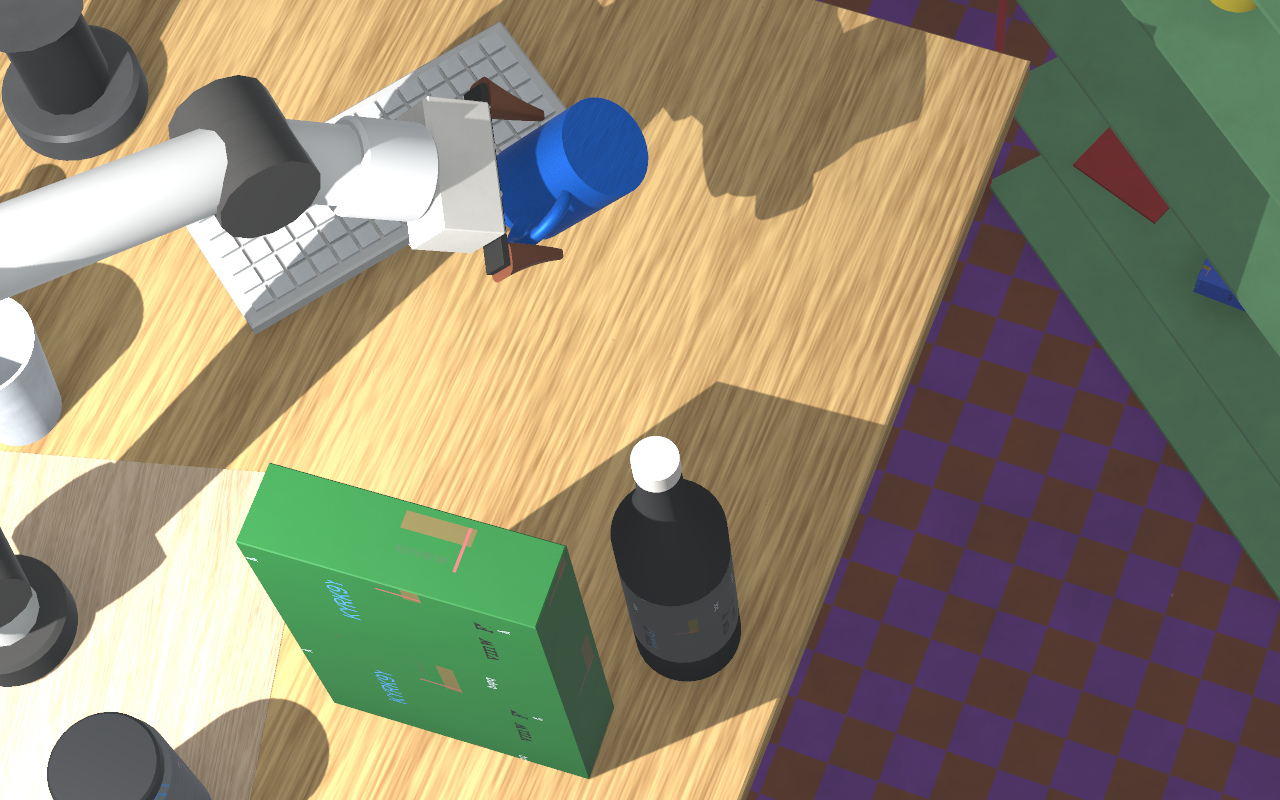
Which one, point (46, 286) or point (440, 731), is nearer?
point (440, 731)

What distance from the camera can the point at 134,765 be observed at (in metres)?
1.586

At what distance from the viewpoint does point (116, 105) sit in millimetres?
1940

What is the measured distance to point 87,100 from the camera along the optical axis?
1.933 m

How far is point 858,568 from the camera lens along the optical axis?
2.474 m

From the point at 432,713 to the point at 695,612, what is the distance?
0.207 m

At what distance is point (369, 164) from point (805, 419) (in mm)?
414

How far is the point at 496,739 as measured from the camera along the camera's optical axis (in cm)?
168.9

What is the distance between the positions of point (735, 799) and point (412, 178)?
482 mm

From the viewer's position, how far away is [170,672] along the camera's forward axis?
1.765 m

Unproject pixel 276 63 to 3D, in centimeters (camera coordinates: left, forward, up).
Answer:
(29.5, 198.6, 27.3)

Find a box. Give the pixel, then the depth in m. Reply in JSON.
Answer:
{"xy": [432, 617], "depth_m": 1.479}

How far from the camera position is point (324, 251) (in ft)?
6.190

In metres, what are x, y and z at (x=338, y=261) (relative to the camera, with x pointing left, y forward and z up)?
(0.232, 1.885, 0.107)

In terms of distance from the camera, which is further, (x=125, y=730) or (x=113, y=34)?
(x=113, y=34)

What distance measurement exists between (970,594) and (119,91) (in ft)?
3.291

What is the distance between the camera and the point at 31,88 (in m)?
1.915
